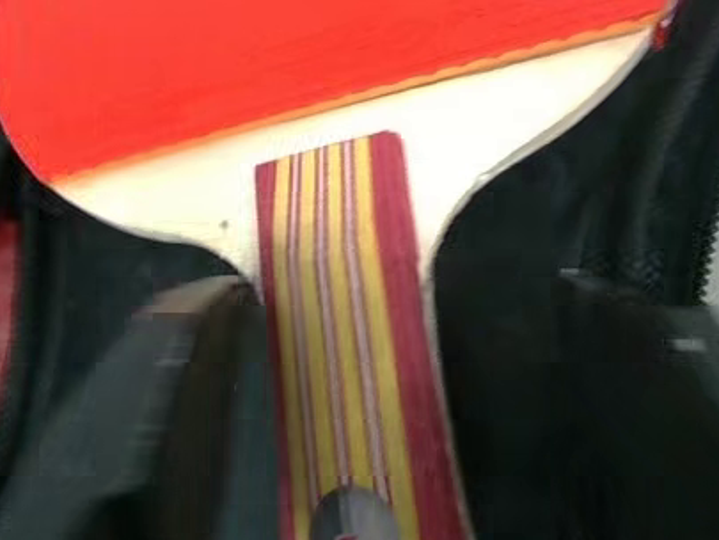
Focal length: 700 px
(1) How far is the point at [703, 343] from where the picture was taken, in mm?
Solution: approximately 80 millimetres
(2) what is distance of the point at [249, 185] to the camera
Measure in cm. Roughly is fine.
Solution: approximately 11 centimetres
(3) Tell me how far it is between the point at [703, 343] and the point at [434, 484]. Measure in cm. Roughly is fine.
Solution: approximately 4 centimetres
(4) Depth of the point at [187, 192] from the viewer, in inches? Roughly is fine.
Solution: approximately 5 inches
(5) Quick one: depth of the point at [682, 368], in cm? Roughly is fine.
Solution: approximately 8 centimetres
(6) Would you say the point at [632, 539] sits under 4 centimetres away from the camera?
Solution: no
